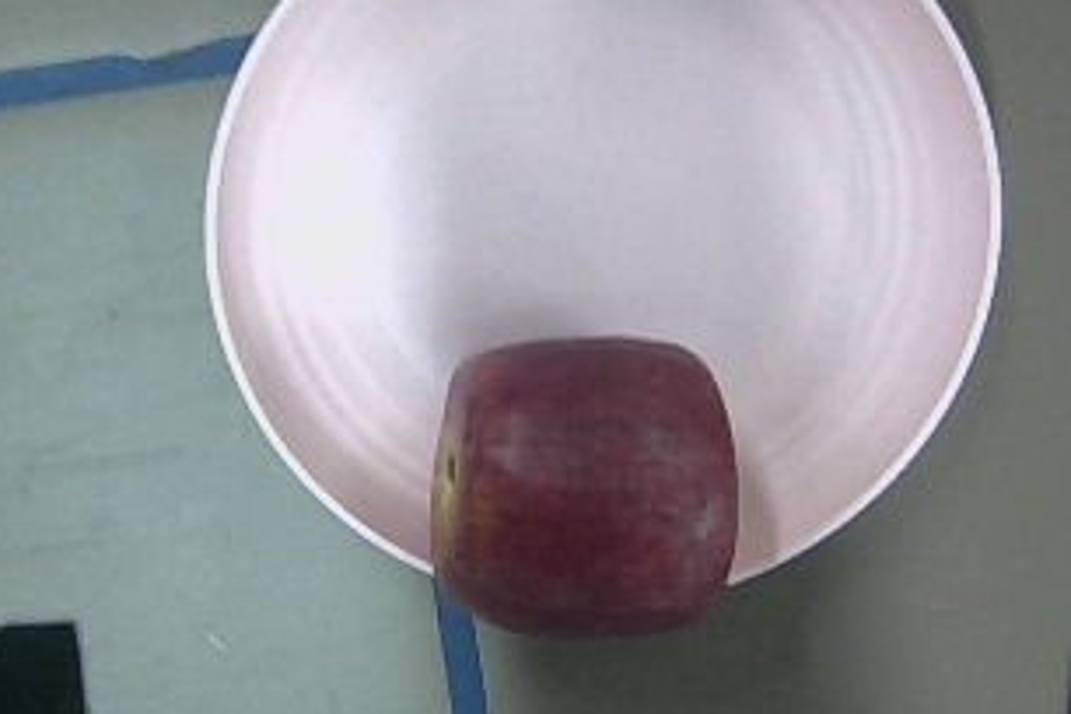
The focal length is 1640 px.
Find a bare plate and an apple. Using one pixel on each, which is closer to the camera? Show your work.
Bare plate: at (610, 78), depth ≈ 42.0 cm
Apple: at (586, 460), depth ≈ 36.6 cm
Depths: 36.6 < 42.0
Closer: apple
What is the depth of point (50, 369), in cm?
43.7
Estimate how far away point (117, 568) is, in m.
0.449
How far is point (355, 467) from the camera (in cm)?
42.6
